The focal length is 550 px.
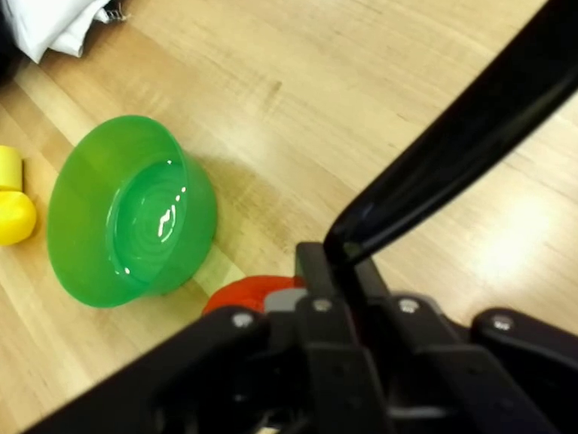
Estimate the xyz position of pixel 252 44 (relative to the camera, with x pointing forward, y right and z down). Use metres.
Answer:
(0.365, -0.024, -0.113)

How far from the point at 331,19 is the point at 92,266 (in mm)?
220

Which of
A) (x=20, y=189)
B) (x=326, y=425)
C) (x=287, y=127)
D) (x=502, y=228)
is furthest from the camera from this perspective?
(x=20, y=189)

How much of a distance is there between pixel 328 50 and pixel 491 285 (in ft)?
0.540

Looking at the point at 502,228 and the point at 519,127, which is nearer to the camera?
the point at 519,127

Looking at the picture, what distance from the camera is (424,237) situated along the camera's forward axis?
0.938ft

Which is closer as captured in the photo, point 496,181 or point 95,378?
point 496,181

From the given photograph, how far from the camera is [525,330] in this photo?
0.121 metres

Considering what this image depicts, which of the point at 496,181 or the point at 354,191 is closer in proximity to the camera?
the point at 496,181

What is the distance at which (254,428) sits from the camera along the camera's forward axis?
12.1 centimetres

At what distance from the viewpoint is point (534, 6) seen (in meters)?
0.285

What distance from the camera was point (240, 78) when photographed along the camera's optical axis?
36.4 cm

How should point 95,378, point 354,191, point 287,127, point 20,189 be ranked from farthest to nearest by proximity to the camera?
point 20,189
point 95,378
point 287,127
point 354,191

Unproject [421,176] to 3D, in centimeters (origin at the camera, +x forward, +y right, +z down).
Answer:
(11.9, 2.7, -0.9)

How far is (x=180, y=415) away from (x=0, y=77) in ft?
1.649

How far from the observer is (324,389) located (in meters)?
0.091

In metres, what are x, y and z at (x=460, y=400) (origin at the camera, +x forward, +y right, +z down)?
(0.092, 0.027, 0.029)

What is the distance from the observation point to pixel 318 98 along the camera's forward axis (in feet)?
1.091

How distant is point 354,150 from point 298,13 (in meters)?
0.103

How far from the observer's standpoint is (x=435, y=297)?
10.91 inches

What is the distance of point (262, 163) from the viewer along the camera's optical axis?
0.342m

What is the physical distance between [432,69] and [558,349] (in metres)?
0.215
